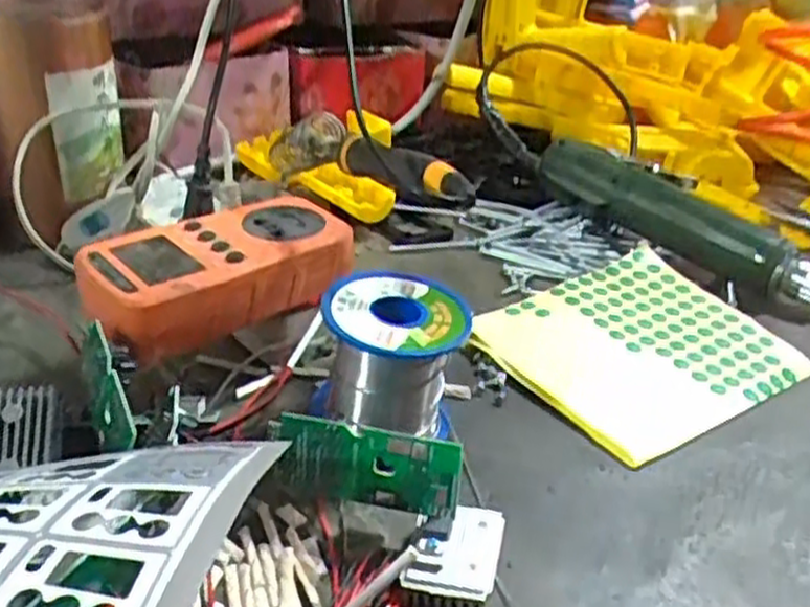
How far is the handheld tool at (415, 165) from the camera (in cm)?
42.7
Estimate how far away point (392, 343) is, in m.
0.35
